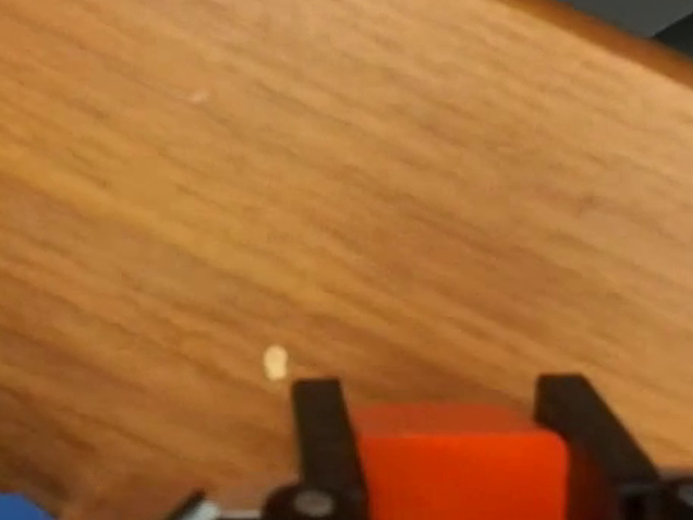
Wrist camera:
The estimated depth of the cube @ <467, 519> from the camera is 153 mm.
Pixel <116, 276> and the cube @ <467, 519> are 76 mm apart.
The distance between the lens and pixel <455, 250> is 190 mm.
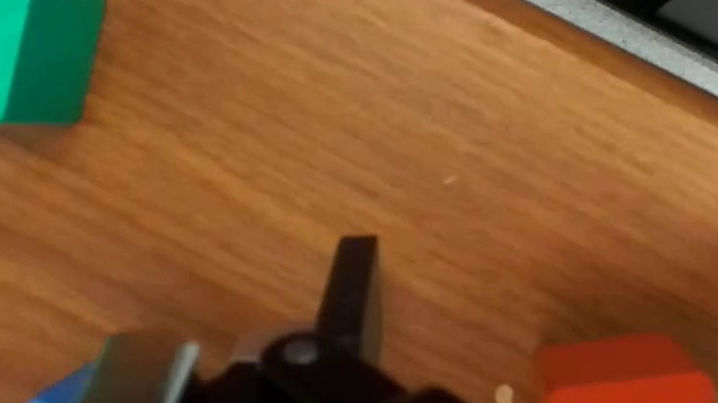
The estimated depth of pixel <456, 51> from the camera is 173 mm.
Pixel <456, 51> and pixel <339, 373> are 85 mm apart.
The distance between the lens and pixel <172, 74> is 185 mm.
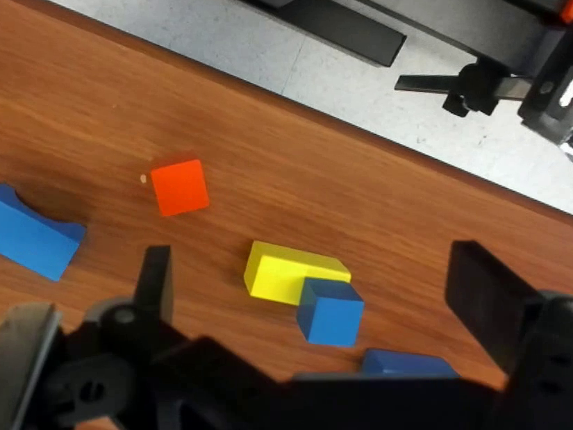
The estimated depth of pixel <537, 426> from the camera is 80 mm.
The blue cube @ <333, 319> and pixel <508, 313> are 165 mm apart.
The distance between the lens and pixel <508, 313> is 137 mm.
